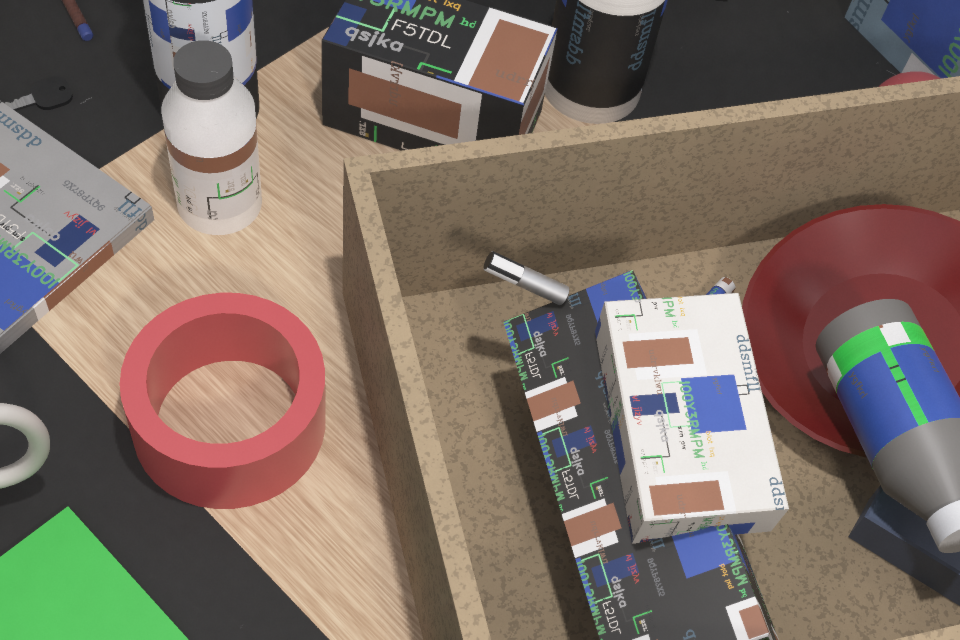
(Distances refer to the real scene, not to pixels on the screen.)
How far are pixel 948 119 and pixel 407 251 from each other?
312 millimetres

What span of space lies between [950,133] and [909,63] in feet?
0.480

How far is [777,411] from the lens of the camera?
0.735 meters

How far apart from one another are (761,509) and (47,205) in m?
0.435

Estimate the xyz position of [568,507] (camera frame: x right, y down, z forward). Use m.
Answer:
(0.041, 0.088, 0.616)

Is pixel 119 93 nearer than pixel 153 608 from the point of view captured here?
No

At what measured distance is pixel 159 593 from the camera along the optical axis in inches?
25.58

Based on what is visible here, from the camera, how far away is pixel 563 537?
0.682 m

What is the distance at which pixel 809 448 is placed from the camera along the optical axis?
72.4 centimetres

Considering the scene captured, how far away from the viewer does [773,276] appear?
0.747 m

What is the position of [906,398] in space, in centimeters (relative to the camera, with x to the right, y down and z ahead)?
(20.7, 3.8, 64.0)

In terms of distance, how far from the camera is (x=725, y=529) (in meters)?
0.588

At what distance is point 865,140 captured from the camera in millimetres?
735

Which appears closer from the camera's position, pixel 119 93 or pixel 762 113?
pixel 762 113

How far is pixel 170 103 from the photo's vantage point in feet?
2.295

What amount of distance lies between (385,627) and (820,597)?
22.3 centimetres

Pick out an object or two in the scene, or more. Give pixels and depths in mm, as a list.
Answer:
- box (688, 417): 596 mm
- bottle (212, 141): 700 mm

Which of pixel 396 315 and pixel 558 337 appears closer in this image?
pixel 396 315
